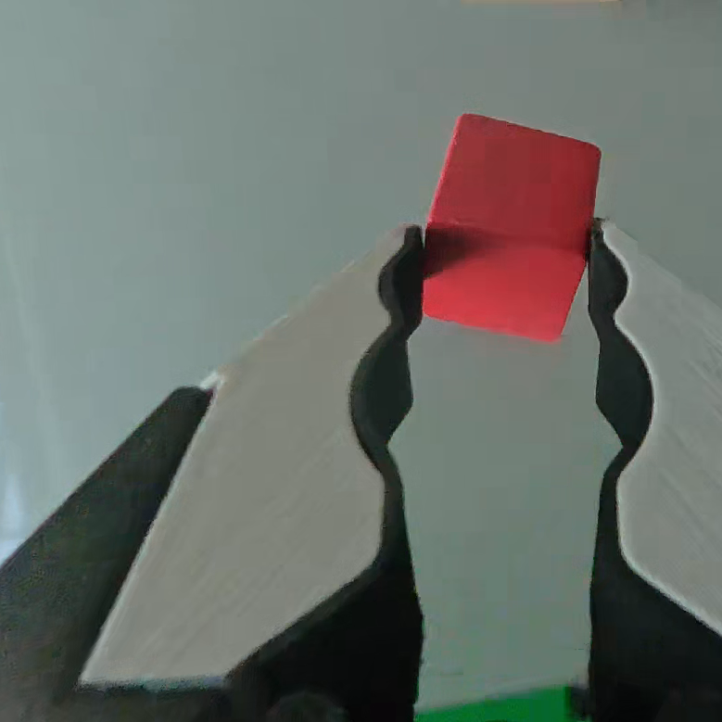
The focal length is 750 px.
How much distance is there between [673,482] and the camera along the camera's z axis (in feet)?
0.252

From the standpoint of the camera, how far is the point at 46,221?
35.9 centimetres

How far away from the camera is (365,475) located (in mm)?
84

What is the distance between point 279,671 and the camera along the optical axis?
0.225ft

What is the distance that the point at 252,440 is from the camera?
0.092 m

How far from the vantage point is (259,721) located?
0.069 metres
